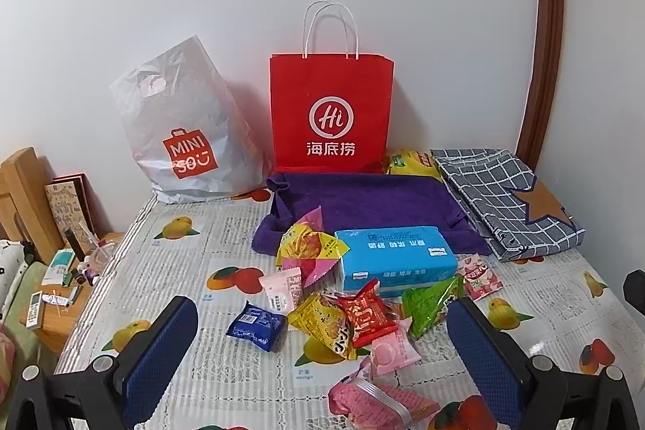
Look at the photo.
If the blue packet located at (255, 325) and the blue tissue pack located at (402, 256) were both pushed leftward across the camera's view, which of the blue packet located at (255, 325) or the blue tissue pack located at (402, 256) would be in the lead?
The blue packet.
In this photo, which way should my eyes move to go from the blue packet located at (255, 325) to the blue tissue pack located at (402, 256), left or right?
Right.
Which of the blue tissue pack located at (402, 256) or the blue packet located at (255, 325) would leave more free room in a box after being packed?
The blue packet.
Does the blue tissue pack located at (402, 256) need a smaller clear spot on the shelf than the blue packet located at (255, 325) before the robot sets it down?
No.
